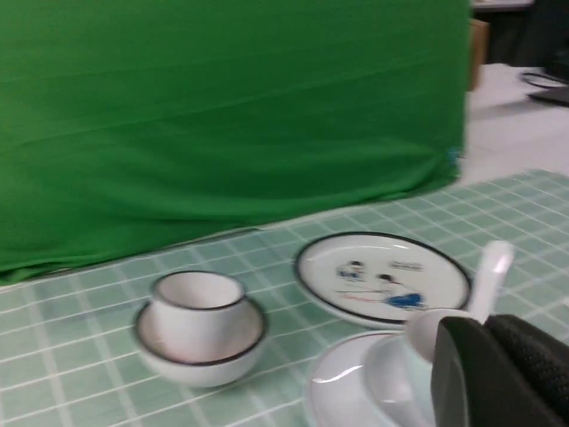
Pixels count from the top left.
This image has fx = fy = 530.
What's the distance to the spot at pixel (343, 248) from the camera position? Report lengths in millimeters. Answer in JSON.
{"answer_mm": 664}

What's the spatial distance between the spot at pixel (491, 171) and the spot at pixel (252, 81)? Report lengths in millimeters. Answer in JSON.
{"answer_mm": 500}

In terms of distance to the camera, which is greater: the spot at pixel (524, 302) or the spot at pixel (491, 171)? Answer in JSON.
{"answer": "spot at pixel (491, 171)"}

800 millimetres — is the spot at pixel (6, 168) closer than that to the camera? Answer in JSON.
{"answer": true}

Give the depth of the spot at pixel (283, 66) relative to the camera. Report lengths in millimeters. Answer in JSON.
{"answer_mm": 686}

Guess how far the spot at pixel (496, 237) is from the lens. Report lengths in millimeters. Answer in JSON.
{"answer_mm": 725}

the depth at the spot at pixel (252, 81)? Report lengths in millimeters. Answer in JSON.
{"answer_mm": 670}

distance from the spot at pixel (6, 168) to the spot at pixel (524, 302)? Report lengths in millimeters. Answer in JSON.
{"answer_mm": 570}

